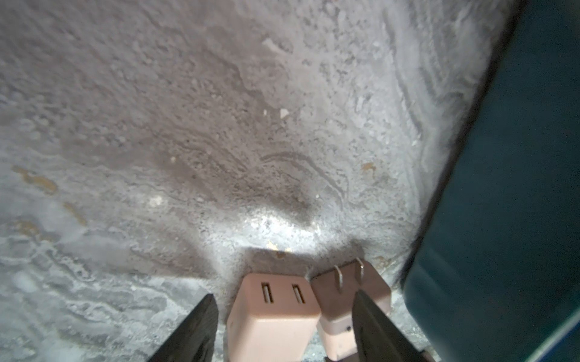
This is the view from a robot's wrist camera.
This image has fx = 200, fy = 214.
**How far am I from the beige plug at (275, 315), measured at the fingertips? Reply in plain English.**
It measures 0.8 centimeters.

